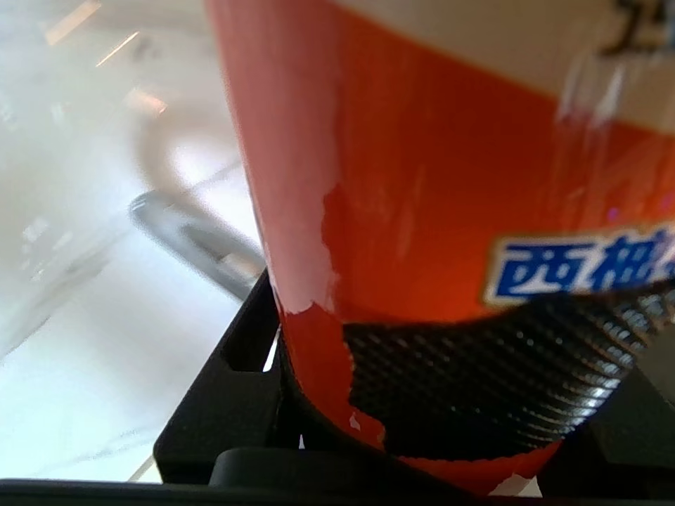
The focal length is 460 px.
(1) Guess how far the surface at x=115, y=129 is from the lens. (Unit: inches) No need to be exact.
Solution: 15 inches
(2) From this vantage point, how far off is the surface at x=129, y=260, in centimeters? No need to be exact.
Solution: 43 centimeters
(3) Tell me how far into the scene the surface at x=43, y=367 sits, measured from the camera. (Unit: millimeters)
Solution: 422 millimeters
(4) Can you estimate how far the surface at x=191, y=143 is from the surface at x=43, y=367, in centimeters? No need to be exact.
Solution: 24 centimeters
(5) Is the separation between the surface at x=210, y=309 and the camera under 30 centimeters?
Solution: No
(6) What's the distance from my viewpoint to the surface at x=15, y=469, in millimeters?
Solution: 445 millimeters
